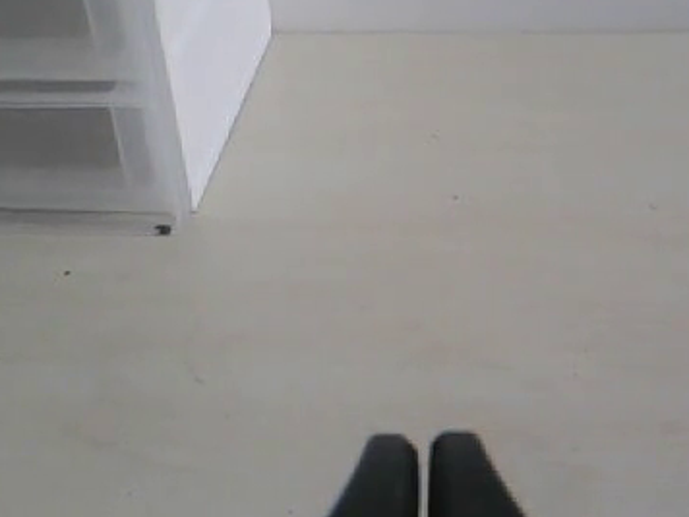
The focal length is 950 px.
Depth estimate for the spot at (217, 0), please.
The spot at (217, 0) is at a depth of 53.6 cm.
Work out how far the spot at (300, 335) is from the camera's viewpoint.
Seen from the camera, the spot at (300, 335) lies at a depth of 41.5 cm.
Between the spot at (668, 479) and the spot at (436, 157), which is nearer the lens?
From the camera's viewpoint, the closer of the spot at (436, 157) and the spot at (668, 479) is the spot at (668, 479).
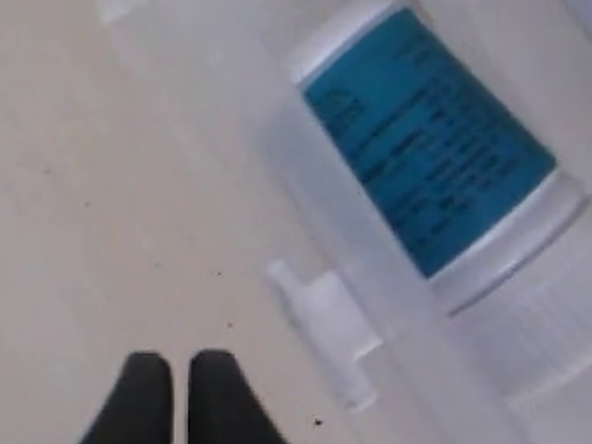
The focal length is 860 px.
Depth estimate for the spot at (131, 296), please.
The spot at (131, 296) is at a depth of 33.0 cm.
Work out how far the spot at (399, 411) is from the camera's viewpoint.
Seen from the camera, the spot at (399, 411) lies at a depth of 33.5 cm.
